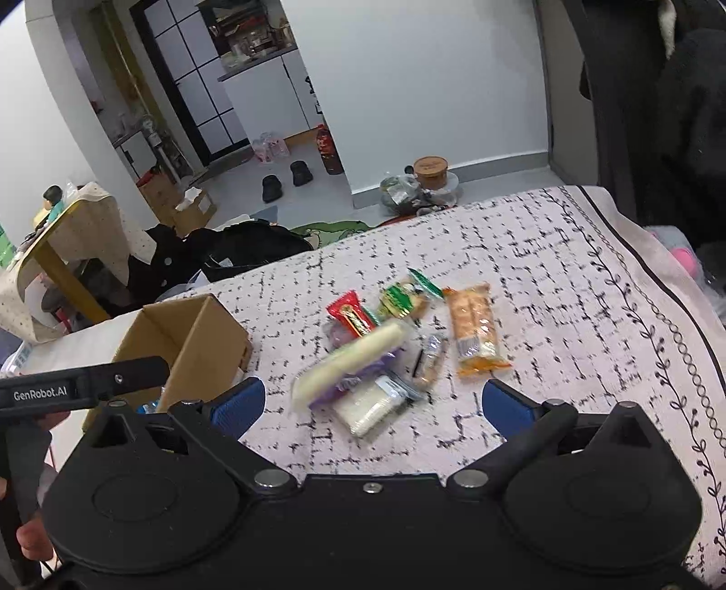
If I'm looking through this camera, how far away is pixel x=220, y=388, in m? 0.335 m
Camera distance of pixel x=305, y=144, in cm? 231.3 cm
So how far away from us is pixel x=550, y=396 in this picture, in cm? 25.1 cm
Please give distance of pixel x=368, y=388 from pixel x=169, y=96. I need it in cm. 337.1 cm
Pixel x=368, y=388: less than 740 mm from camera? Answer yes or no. yes
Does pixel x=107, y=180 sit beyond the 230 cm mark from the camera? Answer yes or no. no
